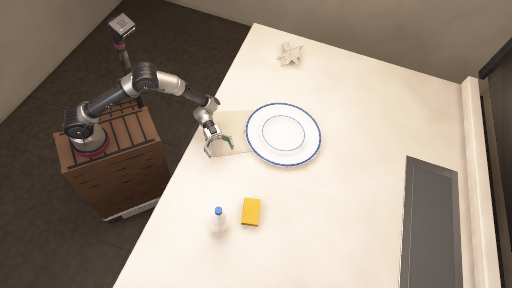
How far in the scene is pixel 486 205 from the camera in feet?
5.252

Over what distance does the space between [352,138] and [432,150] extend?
0.484 metres

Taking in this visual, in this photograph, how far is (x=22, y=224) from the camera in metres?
2.220

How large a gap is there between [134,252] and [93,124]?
0.617m

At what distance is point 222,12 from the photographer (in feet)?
11.886

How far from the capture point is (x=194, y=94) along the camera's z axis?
4.961 ft

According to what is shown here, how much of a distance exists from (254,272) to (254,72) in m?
1.224

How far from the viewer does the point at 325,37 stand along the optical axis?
3467 mm

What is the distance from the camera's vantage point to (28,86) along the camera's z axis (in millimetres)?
2776

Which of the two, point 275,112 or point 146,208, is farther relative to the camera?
point 146,208

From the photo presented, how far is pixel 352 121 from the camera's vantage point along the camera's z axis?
1.912 metres

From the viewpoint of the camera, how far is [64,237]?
2.204 metres

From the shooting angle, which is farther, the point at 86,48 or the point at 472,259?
the point at 86,48

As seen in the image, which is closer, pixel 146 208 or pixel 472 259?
pixel 472 259

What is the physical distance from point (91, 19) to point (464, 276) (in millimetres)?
3758

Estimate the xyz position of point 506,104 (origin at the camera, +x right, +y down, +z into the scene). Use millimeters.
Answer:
(1553, -245, 1947)

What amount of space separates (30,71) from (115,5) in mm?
1299

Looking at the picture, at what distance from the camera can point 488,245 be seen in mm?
1486

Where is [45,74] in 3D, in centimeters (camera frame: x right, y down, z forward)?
(-195.4, -64.5, 291.5)

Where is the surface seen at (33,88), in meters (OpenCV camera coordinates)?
(-2.009, -0.501, 2.835)

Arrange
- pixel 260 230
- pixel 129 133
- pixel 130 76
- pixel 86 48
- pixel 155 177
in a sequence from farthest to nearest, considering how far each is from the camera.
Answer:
pixel 86 48 → pixel 155 177 → pixel 129 133 → pixel 260 230 → pixel 130 76

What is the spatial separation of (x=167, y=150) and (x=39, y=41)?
58.36 inches

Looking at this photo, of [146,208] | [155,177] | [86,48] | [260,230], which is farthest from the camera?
[86,48]
